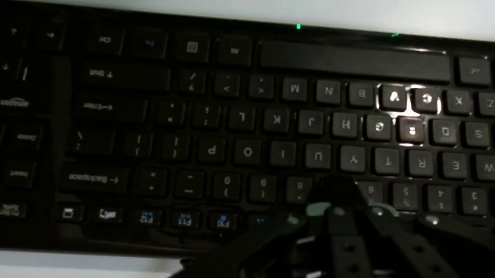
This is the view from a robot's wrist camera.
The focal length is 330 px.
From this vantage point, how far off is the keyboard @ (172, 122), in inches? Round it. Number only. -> 7
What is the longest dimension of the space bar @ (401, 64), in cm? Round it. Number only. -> 11
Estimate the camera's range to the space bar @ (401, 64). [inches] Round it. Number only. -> 8
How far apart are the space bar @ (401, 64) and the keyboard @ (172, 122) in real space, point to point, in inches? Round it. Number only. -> 5
